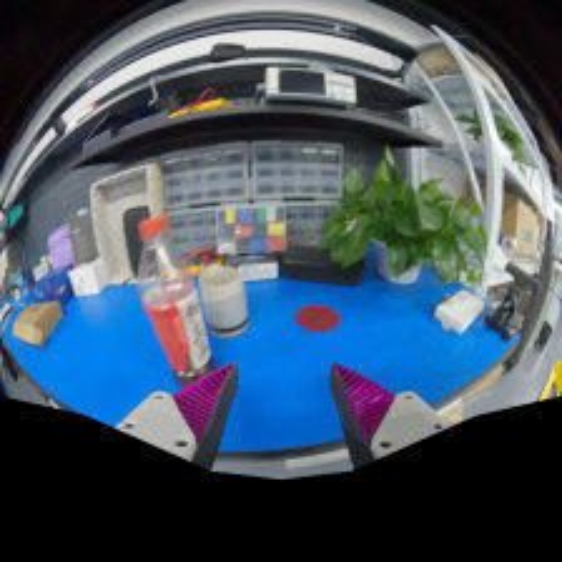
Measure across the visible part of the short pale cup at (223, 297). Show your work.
Real span: about 12.2 cm
Edges: (218, 266), (230, 332)
Span in pixels = sqrt((230 - 218)^2 + (332 - 266)^2) = 67 px
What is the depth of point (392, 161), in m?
0.49
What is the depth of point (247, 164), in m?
0.56
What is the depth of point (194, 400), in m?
0.09
